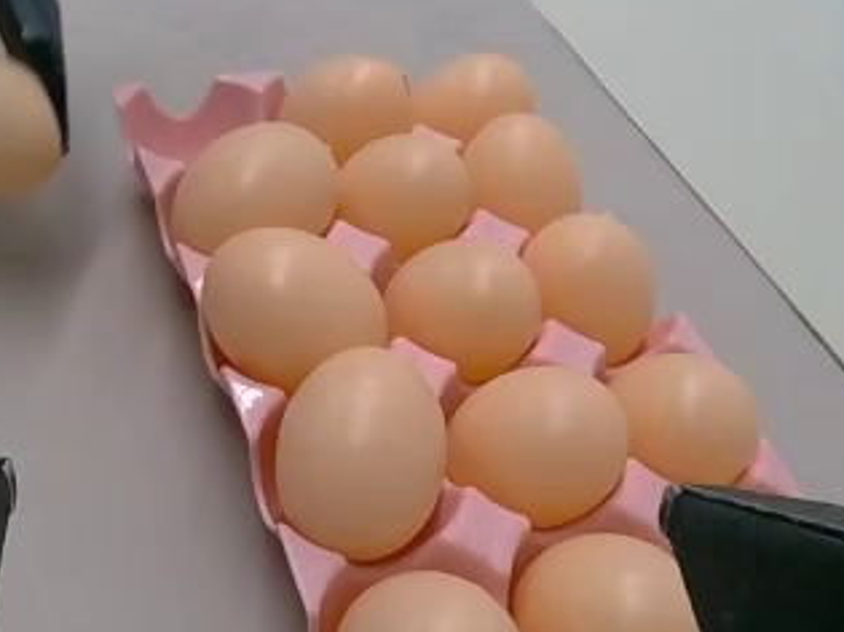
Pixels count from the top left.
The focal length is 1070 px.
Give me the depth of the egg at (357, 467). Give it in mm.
232 mm
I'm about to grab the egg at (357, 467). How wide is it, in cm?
3.7 cm
